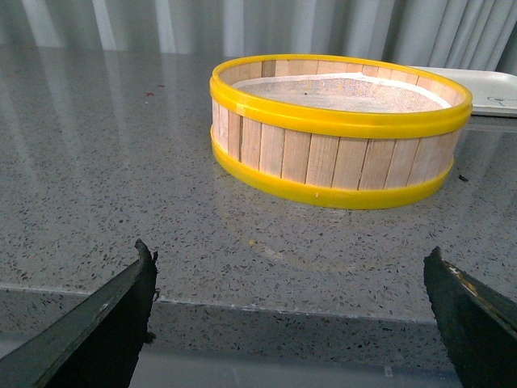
You're trying to reach the steamer basket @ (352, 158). Move left or right? right
Teleop check — nudging the hand 2 inches forward, would it still be short of the steamer basket? Reply YES or NO. YES.
